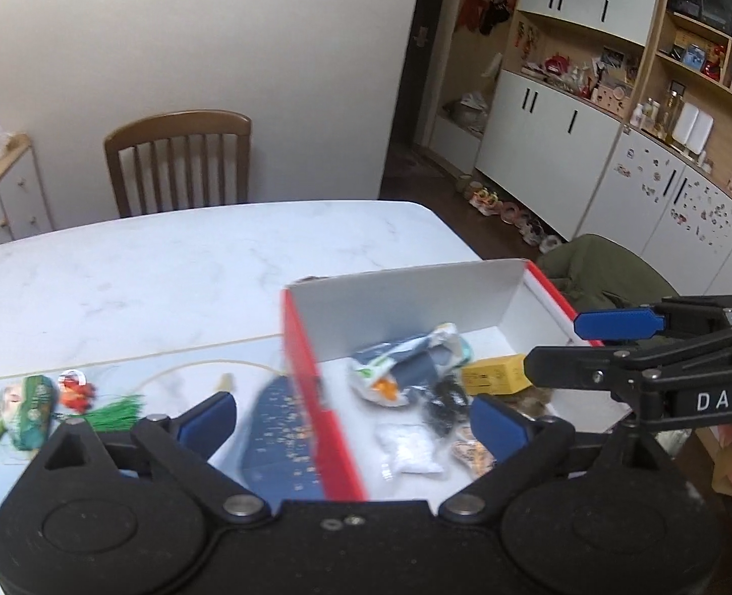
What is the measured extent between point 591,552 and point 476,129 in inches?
114.58

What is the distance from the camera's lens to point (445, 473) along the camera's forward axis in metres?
0.314

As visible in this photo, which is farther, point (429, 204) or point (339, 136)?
point (429, 204)

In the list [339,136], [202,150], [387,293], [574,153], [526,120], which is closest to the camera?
[387,293]

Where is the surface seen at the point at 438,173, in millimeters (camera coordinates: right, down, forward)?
(572, -973, 2822)

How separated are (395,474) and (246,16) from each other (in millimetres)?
1210

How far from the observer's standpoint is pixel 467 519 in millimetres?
54

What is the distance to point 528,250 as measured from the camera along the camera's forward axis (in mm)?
2185

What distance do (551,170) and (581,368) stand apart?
2241 mm

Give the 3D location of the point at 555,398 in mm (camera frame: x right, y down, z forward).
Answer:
(216, 113, 380)

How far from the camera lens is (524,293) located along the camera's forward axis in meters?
0.420

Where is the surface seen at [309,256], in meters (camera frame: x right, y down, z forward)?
(-0.079, -0.058, 0.524)

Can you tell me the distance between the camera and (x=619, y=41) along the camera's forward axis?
133.5cm

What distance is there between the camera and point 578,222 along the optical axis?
6.170ft

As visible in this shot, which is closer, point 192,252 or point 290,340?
point 290,340

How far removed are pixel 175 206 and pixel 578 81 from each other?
2.378m

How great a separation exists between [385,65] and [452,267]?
1.104m

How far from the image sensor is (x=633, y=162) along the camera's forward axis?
1.459 metres

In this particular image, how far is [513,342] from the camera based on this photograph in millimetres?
447

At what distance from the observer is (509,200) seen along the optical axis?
242.9 cm

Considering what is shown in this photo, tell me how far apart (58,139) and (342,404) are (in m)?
1.223

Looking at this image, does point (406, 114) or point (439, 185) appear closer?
point (439, 185)

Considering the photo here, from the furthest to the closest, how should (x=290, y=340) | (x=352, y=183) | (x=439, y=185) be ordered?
(x=439, y=185)
(x=352, y=183)
(x=290, y=340)
